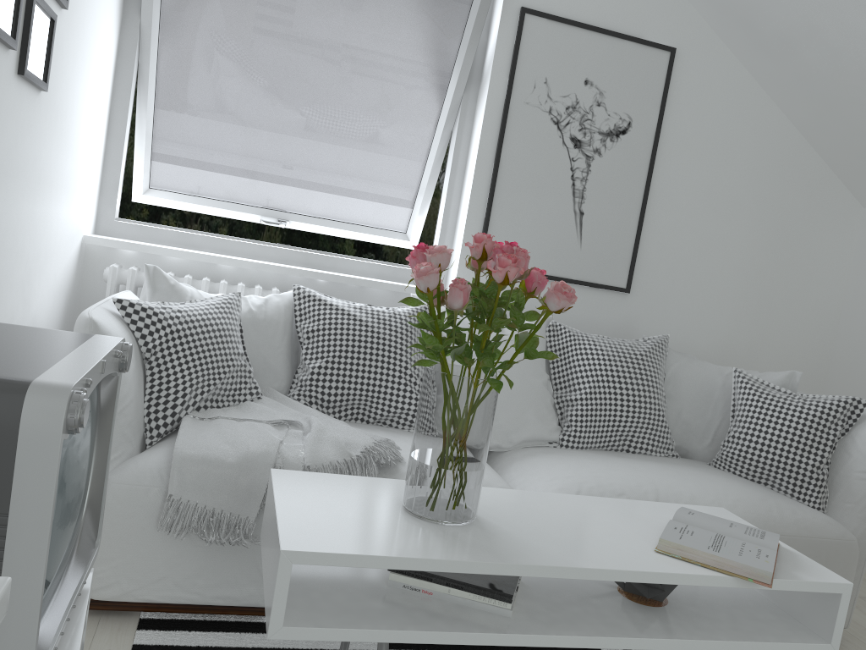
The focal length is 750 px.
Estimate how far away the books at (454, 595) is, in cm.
158.9
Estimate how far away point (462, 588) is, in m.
1.583
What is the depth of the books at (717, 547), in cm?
168.0
